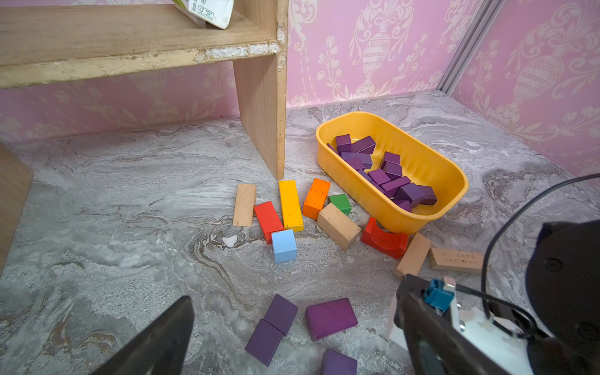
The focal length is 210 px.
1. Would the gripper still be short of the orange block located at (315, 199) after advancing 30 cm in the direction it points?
no
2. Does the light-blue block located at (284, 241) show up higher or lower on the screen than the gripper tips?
higher
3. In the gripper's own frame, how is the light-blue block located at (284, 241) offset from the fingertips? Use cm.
left 1.8 cm; down 10.5 cm; forward 15.8 cm
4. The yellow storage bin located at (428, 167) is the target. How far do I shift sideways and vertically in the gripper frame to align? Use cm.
right 24.1 cm; down 6.2 cm
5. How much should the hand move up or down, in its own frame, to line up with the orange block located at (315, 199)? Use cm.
down 8.3 cm
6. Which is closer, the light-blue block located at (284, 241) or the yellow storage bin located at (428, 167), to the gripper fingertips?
the light-blue block
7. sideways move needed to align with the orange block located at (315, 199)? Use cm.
right 2.8 cm
